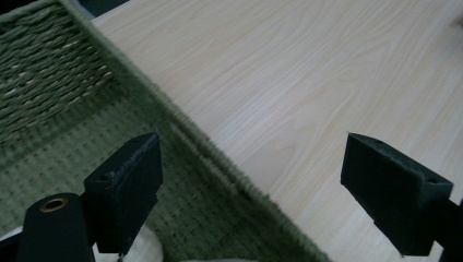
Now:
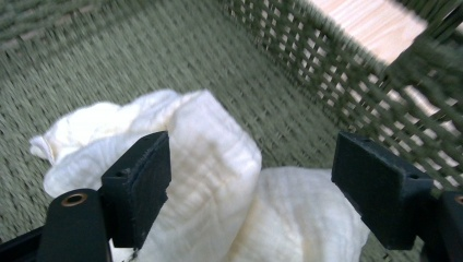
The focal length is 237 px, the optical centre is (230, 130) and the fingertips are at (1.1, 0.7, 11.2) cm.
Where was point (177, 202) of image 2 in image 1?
out of view
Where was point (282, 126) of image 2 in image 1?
[192, 220]
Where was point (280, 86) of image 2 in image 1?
[192, 183]
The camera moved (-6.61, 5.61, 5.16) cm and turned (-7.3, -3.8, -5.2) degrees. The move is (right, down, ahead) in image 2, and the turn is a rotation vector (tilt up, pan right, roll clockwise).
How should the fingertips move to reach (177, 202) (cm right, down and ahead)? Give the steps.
Same point in image 1: out of view, so can't triangulate
Depth by eye ~ 13.0 cm
Right of the camera = (x - centre x) * depth / focal length = (177 - 230) * 13.0 / 237 = -2.9 cm
Down from the camera = (y - centre y) * depth / focal length = (202 - 130) * 13.0 / 237 = 3.9 cm
Offset = (right, down, depth) - fingertips = (-2.9, 3.9, 13.0) - (1.1, 0.7, 11.2) = (-4.0, 3.2, 1.8) cm
Is that point where the fingertips would close? no
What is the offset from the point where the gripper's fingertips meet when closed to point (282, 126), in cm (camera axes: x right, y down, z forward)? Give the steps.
Same point in image 1: (192, 220)
Lens distortion: small
With the camera's turn undone = (192, 220) rotated by (7.3, 3.8, 5.2) degrees = (203, 183)
Disparity in x = 203 - 282 = -79 px
Pixels from centre = 203 - 230 = -27 px
Depth = (focal length * move right - pixels from centre * move ahead) / disparity = (237 * (-6.61) - (-27) * 5.16) / (-79) = (-1566.57 - (-139.32)) / (-79) = -1427.25 / (-79) = 18.1 cm
Right of the camera = (x - centre x) * depth / focal length = (282 - 230) * 18.1 / 237 = 4.0 cm
Down from the camera = (y - centre y) * depth / focal length = (126 - 130) * 18.1 / 237 = -0.3 cm
Offset = (right, down, depth) - fingertips = (4.0, -0.3, 18.1) - (1.1, 0.7, 11.2) = (2.9, -1.0, 6.9) cm
Is that point where the fingertips would close? no
